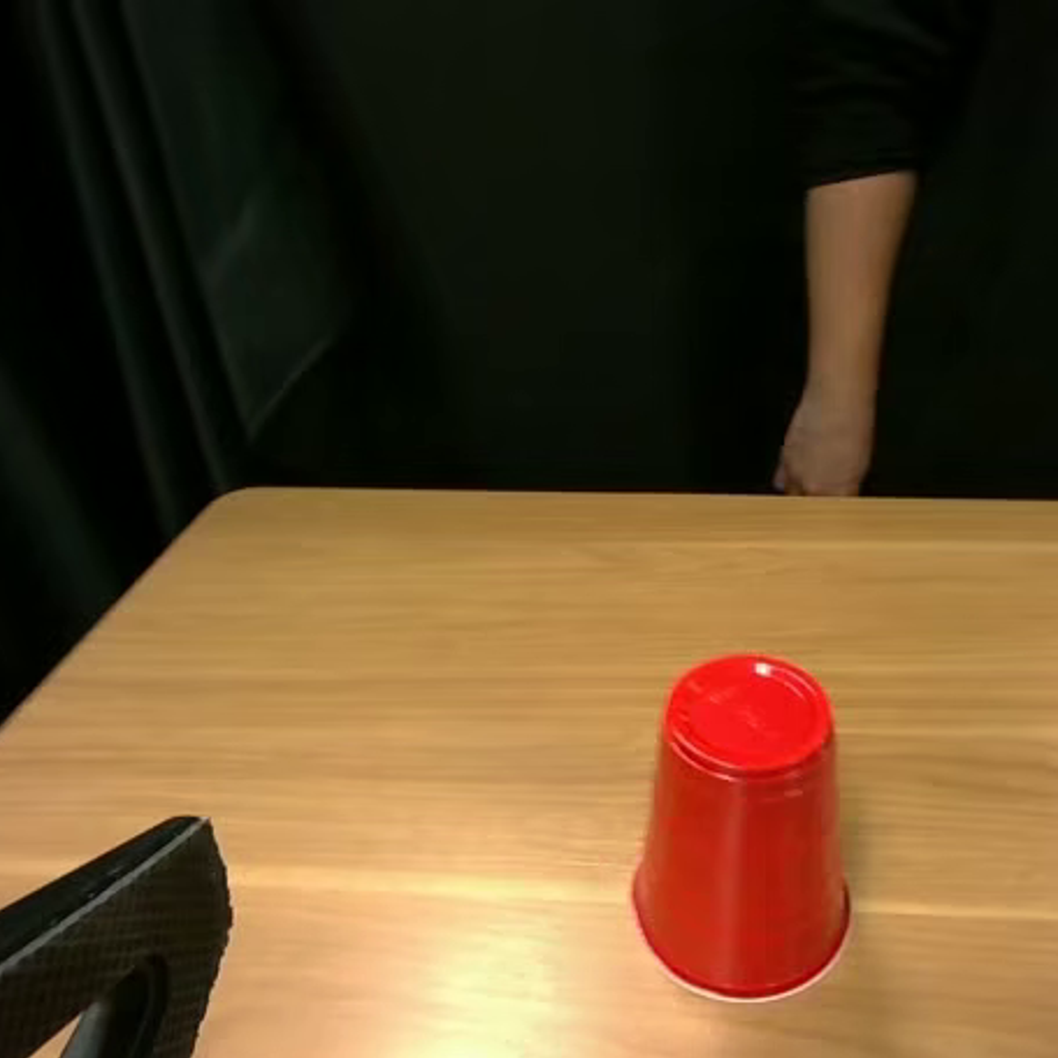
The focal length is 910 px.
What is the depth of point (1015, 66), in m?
0.59
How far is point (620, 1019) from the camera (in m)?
0.35
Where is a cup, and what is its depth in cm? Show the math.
Position in the image: (741, 892)
Endpoints: (741, 657), (741, 998)
Span in pixels = 998 - 657 = 341 px
True span ≈ 13.6 cm
Distance from the camera = focal length · true span / span in pixels = 910 · 13.6 / 341 = 36.3 cm
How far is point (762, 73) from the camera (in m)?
0.62
